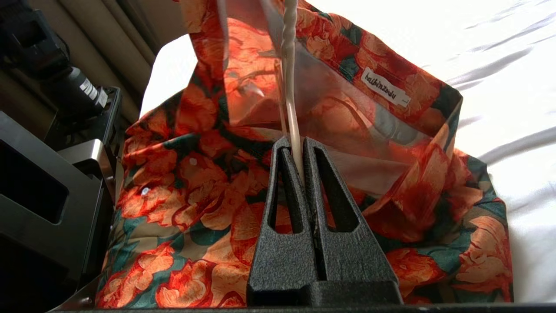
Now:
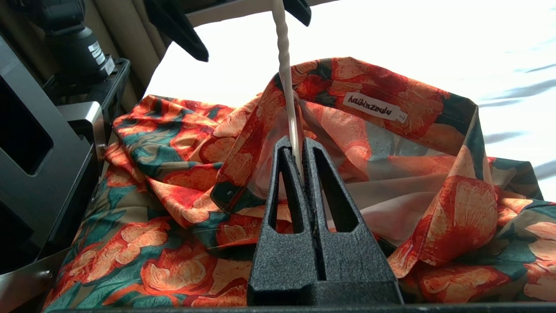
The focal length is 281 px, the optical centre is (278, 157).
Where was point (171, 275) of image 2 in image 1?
[180, 295]
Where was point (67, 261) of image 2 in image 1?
[100, 288]
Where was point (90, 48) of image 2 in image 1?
[82, 86]
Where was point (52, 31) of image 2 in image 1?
[45, 79]
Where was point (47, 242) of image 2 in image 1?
[81, 274]
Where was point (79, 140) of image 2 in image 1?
[89, 179]
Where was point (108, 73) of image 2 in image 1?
[103, 105]
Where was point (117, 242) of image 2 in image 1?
[136, 270]
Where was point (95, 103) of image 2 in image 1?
[97, 141]
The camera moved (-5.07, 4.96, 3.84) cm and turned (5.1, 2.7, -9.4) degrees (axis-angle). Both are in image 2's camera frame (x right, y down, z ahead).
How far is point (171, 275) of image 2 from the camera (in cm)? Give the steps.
Same point in image 1: (180, 295)
Lens distortion: small
Without the rotation = (180, 295) rotated by (-5.1, -2.7, 9.4) degrees = (135, 310)
Disparity in x = 135 - 171 = -36 px
Pixels from centre = 135 - 278 = -143 px
Depth = (focal length × move right - pixels from centre × move ahead) / disparity = (281 × (-5.07) - (-143) × 3.84) / (-36) = (-1424.67 - (-549.12)) / (-36) = -875.55 / (-36) = 24.3 cm
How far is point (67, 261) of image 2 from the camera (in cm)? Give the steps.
Same point in image 1: (100, 288)
Lens distortion: small
Without the rotation = (100, 288) rotated by (-5.1, -2.7, 9.4) degrees = (50, 290)
Disparity in y = 290 - 261 = 29 px
Pixels from centre = 290 - 157 = 133 px
Depth = (focal length × move down - pixels from centre × move ahead) / disparity = (281 × 4.96 - 133 × 3.84) / 29 = (1393.76 - 510.72) / 29 = 883.04 / 29 = 30.4 cm
